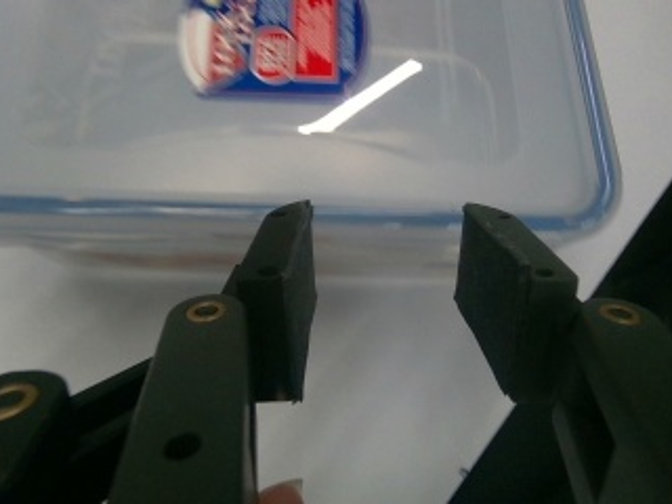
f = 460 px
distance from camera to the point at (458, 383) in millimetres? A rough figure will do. 168
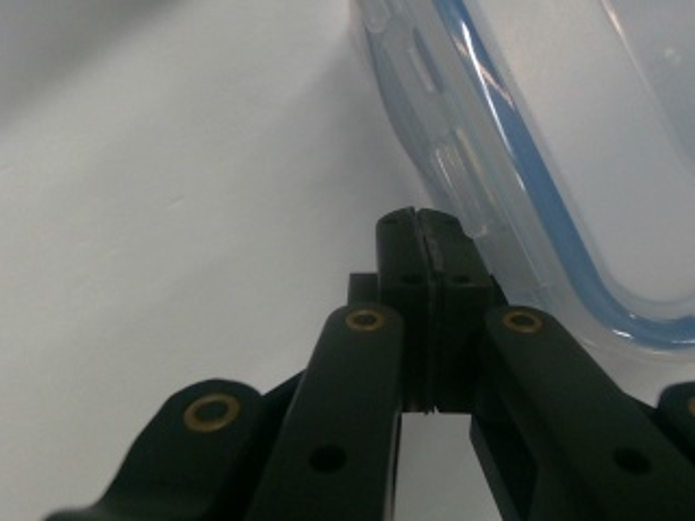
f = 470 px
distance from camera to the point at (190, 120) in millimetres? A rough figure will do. 140
